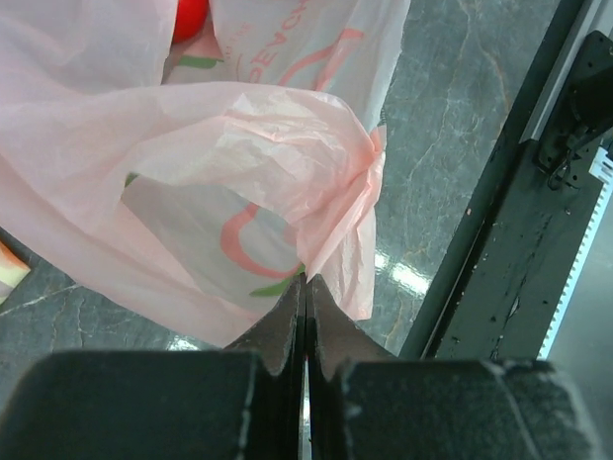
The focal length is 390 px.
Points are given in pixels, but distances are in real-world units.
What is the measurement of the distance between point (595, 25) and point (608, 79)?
13.1cm

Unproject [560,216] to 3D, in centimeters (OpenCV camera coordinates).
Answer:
(29.5, -1.6, 44.3)

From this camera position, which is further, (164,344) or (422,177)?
(422,177)

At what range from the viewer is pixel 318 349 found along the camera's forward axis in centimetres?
8.0

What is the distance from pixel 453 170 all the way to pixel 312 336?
37.9cm

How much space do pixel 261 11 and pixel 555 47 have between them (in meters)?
0.381

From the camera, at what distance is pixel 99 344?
327 millimetres

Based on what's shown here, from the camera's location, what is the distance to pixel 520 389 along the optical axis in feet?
0.103

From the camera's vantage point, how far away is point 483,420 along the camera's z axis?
30 millimetres

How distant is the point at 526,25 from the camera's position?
46.1 cm

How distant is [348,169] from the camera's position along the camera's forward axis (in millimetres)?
145

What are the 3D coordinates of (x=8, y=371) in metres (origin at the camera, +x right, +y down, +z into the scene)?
(-0.240, 0.114, 0.310)

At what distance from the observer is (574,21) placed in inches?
19.12

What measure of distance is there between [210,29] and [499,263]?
0.375m

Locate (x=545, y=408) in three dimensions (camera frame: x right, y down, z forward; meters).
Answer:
(0.019, 0.014, 0.031)

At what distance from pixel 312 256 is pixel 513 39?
0.463 meters

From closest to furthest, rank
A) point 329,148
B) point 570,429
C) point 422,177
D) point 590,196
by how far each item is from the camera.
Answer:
point 570,429
point 329,148
point 422,177
point 590,196

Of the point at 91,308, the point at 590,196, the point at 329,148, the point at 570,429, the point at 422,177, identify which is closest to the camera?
the point at 570,429

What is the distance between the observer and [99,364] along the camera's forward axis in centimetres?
3.3

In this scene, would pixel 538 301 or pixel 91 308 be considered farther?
pixel 538 301

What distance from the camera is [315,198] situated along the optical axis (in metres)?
0.151

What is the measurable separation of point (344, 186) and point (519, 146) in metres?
0.393

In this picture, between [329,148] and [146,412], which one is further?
[329,148]
